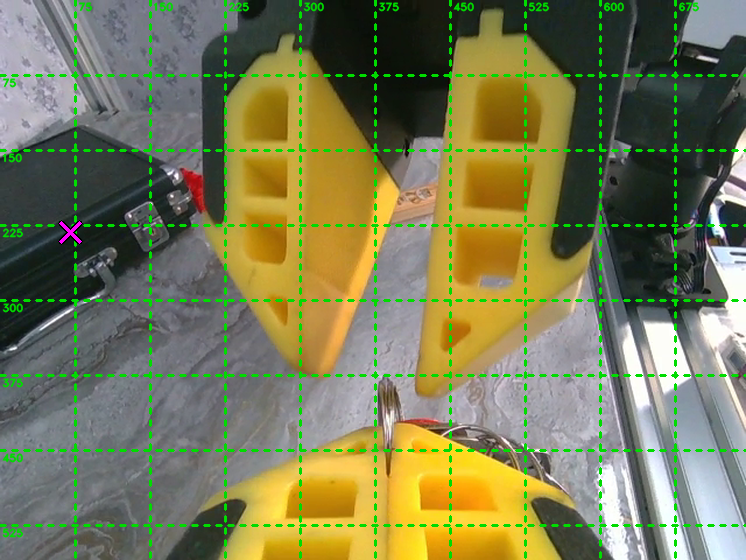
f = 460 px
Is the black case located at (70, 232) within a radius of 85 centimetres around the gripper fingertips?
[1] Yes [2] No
[1]
